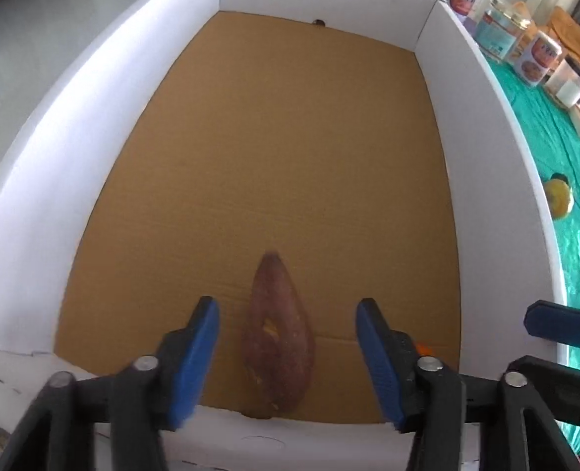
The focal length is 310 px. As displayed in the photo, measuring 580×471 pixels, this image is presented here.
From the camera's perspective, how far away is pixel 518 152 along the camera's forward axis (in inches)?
6.20

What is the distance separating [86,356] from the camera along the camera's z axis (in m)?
0.149

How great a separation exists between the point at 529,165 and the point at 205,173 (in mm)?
226

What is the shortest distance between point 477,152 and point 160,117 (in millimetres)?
264

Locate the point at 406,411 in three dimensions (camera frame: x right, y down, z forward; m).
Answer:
(0.029, 0.044, 0.062)

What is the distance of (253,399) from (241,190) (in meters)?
0.140

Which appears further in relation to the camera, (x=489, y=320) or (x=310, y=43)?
(x=310, y=43)

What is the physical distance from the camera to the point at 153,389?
0.065m

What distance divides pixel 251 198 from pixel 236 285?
0.062m

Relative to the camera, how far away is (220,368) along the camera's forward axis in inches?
6.46

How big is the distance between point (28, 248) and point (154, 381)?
4.65 inches

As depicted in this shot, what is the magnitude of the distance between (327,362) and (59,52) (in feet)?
1.636

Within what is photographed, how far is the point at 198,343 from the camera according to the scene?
0.280 feet

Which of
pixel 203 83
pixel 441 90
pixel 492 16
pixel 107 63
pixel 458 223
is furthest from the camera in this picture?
pixel 492 16

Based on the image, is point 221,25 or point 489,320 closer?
point 489,320

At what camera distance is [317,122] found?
0.253 m

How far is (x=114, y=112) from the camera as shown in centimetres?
18.2

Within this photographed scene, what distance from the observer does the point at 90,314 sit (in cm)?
16.0

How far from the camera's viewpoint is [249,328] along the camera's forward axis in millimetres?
171

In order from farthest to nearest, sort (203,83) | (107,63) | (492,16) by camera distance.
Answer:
1. (492,16)
2. (203,83)
3. (107,63)

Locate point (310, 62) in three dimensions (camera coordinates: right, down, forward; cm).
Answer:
(2.2, -18.4, 28.9)

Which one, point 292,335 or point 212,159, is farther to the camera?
point 212,159

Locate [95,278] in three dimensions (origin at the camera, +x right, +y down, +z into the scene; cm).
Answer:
(-12.6, 2.9, 17.0)
